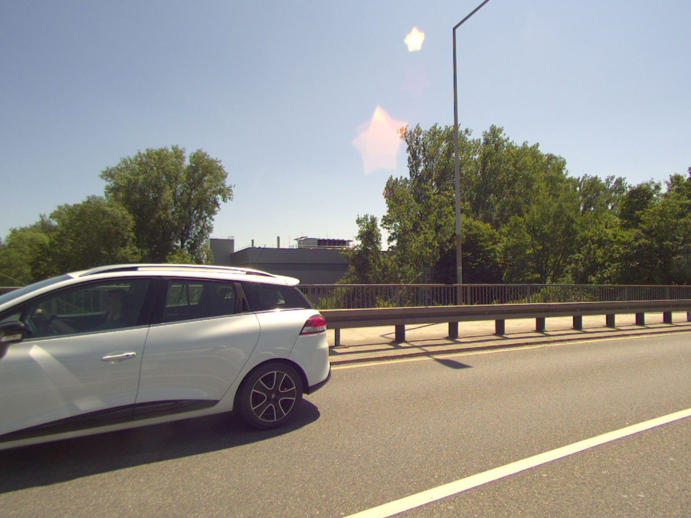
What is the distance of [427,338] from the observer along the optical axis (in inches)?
332

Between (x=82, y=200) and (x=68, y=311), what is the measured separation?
270 feet

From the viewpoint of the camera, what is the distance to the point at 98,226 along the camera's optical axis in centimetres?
7663

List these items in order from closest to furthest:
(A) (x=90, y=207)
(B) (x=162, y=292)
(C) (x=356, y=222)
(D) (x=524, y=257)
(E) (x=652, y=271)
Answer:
(B) (x=162, y=292) < (E) (x=652, y=271) < (D) (x=524, y=257) < (C) (x=356, y=222) < (A) (x=90, y=207)

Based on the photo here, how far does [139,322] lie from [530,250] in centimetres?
4478

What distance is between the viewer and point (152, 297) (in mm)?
4076

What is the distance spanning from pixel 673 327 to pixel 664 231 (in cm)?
1881

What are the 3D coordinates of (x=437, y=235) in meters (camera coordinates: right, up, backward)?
(9.21, 2.27, -44.45)

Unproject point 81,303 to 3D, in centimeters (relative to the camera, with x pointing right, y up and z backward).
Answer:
(-204, -33, -354)

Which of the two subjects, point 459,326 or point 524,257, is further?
point 524,257

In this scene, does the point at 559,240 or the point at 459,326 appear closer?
the point at 459,326

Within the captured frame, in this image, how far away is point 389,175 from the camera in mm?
74991

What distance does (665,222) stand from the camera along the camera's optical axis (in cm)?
2660

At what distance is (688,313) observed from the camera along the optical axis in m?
13.1

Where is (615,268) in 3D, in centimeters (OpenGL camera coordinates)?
(1666, -58, -2691)

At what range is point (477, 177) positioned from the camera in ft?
219

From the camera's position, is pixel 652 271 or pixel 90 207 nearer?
pixel 652 271

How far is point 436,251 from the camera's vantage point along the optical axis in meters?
46.0

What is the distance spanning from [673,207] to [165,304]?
1233 inches

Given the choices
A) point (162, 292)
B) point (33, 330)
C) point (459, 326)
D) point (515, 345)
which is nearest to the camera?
point (33, 330)

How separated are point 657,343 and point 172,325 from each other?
933 cm

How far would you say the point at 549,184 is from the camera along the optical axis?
2621 inches

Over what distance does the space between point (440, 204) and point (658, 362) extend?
45.6m
